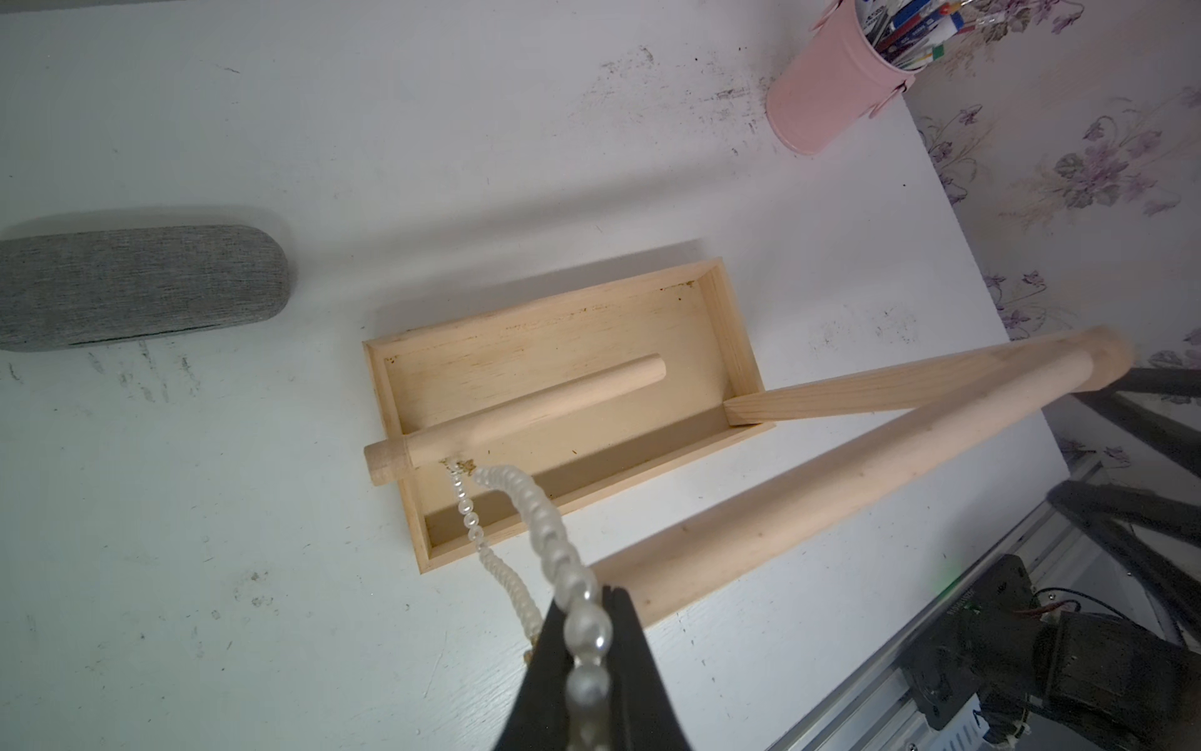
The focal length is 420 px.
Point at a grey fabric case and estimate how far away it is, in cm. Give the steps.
Pixel: (169, 288)
Edge pixels: (138, 229), (146, 336)
Apparent span = √((146 - 138)² + (336 - 229)²) = 107 px
True span ≈ 6.2 cm
Depth = focal length × true span / apparent span = 420 × 6.2 / 107 = 24.3 cm
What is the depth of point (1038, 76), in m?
0.490
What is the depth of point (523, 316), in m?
0.336
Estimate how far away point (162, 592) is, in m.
0.264
